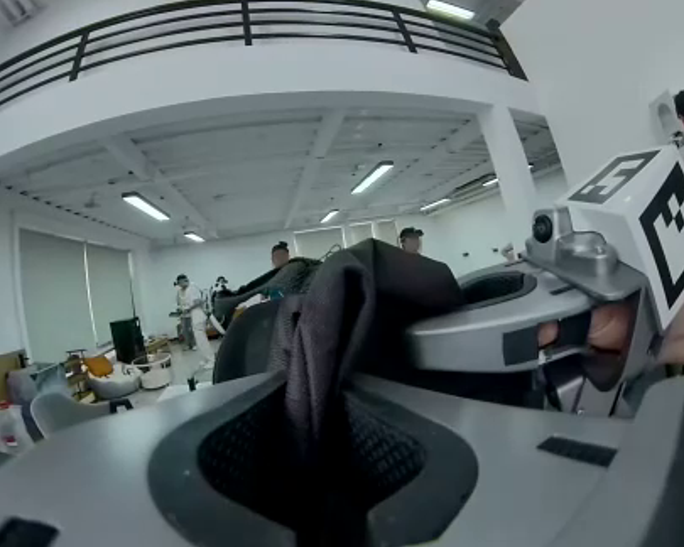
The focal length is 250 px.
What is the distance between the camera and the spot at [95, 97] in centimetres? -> about 94 cm
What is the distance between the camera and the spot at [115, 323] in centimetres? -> about 321 cm
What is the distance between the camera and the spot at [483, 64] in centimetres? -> about 223 cm
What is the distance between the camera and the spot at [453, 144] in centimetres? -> about 309 cm
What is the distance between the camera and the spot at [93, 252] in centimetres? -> about 320 cm
